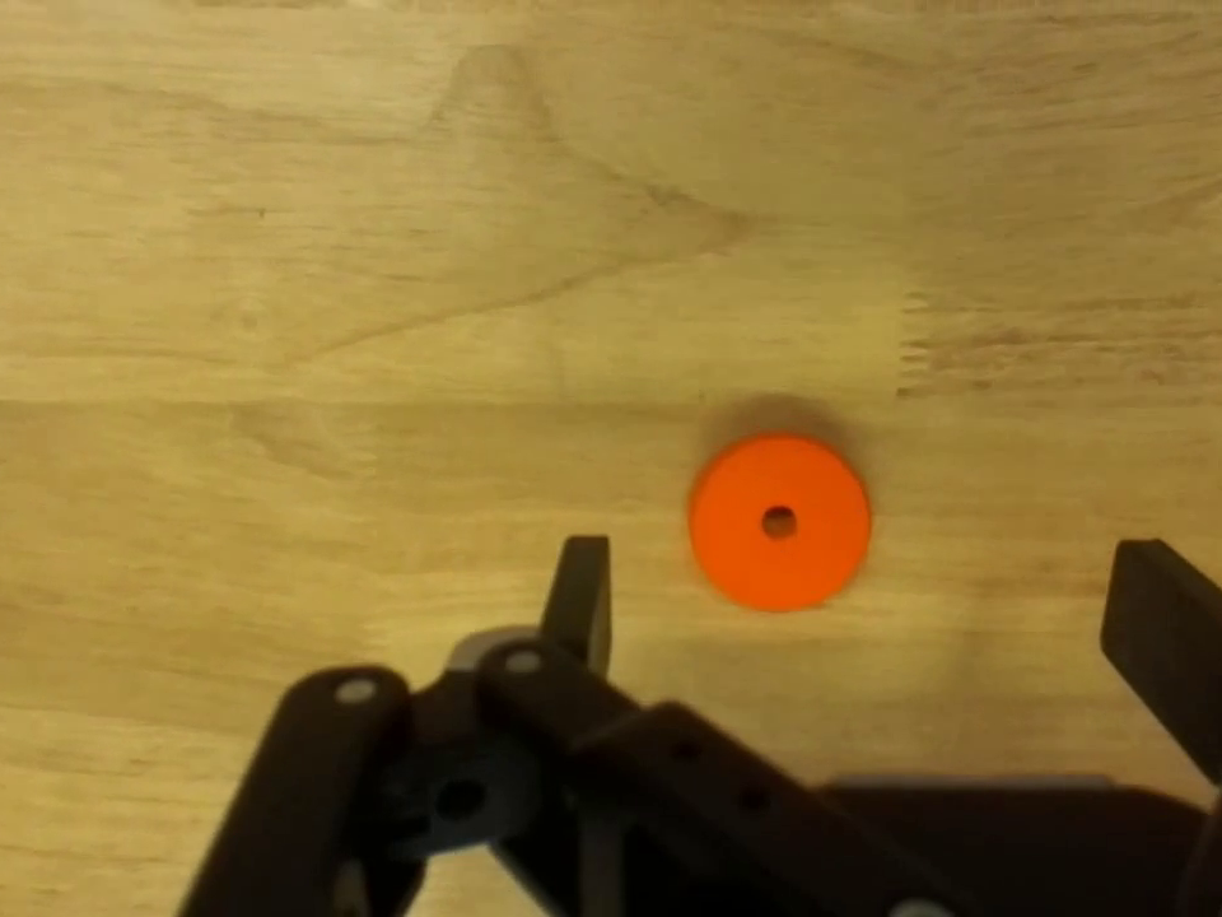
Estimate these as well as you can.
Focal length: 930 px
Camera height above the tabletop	19 cm
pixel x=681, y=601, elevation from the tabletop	0 cm
